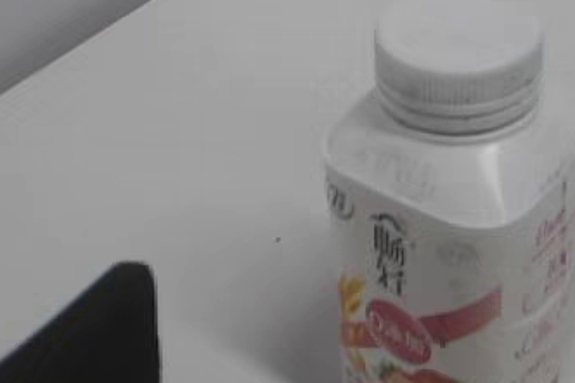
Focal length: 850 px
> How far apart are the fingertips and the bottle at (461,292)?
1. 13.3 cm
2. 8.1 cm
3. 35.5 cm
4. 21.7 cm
2
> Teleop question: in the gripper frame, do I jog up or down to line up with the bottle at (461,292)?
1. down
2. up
1
